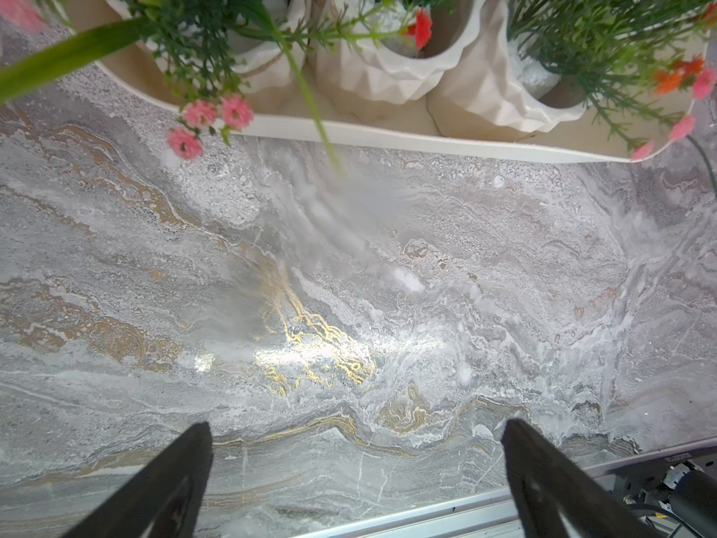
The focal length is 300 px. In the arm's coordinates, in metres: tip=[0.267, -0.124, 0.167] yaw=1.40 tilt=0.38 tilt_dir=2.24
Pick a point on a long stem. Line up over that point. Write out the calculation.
Long stem: pixel (95, 43)
Where the gripper would land: (309, 294)
Offset right in the image: about -0.072 m
Offset up in the image: about 0.113 m
Image right, in the arm's axes = (cos(yaw), sin(yaw)) = (cos(1.40), sin(1.40)) = (0.170, 0.985)
Image up, in the arm's axes = (-sin(yaw), cos(yaw)) = (-0.985, 0.170)
Move = offset right * image right + offset up * image up = -0.072 * (0.170, 0.985) + 0.113 * (-0.985, 0.170) = (-0.124, -0.052) m
New position = tip + move = (0.267, -0.124) + (-0.124, -0.052) = (0.143, -0.176) m
Distance to move = sqrt((-0.124)^2 + (-0.052)^2) = 0.134 m
Lined up to begin with (within 0.02 m)? 0.134 >= 0.02, so no
